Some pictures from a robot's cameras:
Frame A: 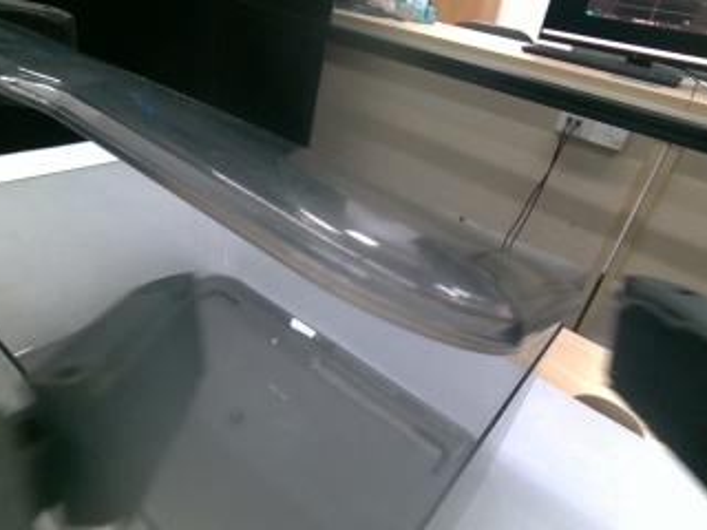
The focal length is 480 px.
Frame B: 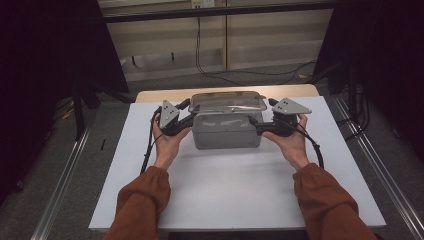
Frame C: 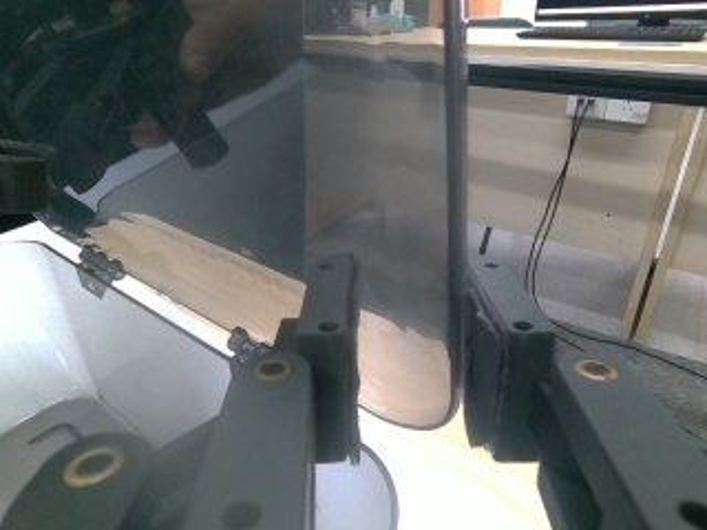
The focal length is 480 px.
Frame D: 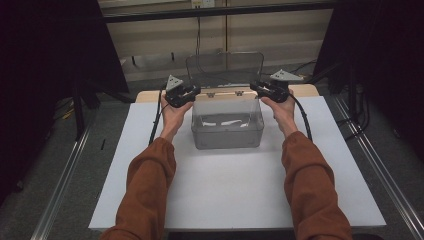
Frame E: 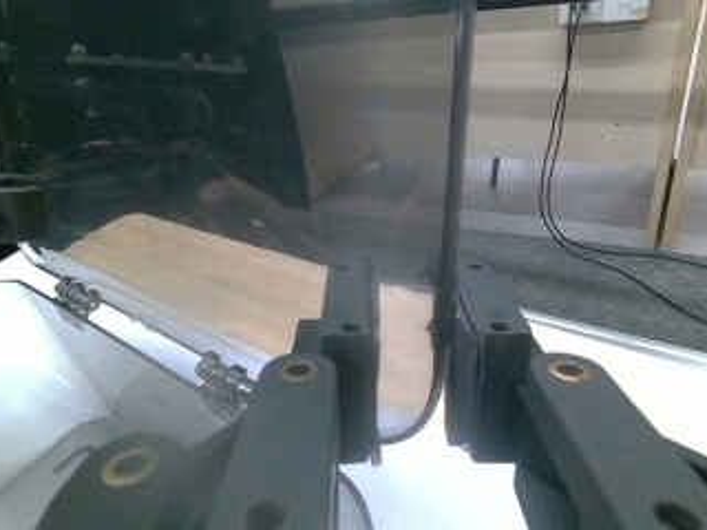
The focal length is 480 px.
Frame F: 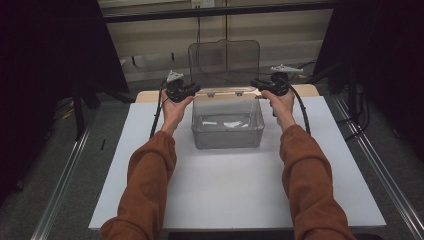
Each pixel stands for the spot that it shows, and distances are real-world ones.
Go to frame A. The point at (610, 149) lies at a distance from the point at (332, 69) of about 91 cm.
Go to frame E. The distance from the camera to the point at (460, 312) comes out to 9 cm.
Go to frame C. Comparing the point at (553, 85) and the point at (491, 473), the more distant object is the point at (553, 85).
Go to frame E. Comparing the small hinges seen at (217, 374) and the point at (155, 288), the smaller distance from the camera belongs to the small hinges seen at (217, 374).
